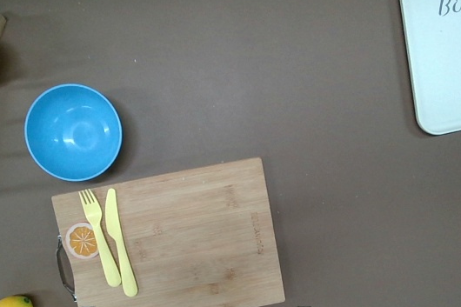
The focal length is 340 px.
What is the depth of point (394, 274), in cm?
55.9
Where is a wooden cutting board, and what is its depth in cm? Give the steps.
Location: (197, 226)
Opposite edges: (72, 266), (272, 228)
Span in the image = √((272 - 72)² + (266 - 228)²) = 204 px
Actual span ≈ 32.1 cm
Distance from the camera = focal length × actual span / span in the image = 340 × 32.1 / 204 = 53.5 cm
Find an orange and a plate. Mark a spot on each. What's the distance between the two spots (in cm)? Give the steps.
Orange: pixel (81, 243), depth ≈ 52.2 cm
Plate: pixel (73, 130), depth ≈ 50.6 cm
Gap across the image ≈ 17.3 cm
Depth gap = 52.2 - 50.6 = 1.6 cm
Distance = √(gap across the image² + depth gap²) = √(17.3² + 1.6²) = 17.4 cm
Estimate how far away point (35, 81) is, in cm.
51.0
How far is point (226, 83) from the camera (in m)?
0.520
